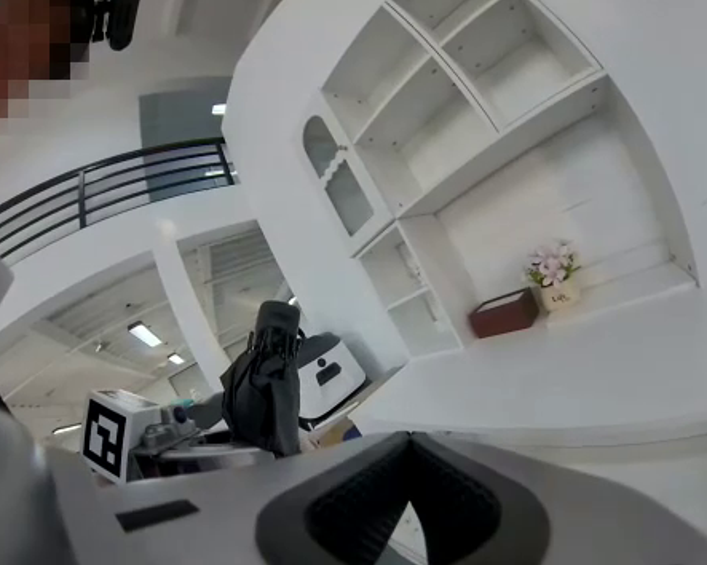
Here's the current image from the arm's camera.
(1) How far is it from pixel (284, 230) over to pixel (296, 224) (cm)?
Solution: 22 cm
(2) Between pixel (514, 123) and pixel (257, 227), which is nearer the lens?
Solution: pixel (514, 123)
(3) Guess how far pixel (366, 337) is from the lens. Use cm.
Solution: 161 cm
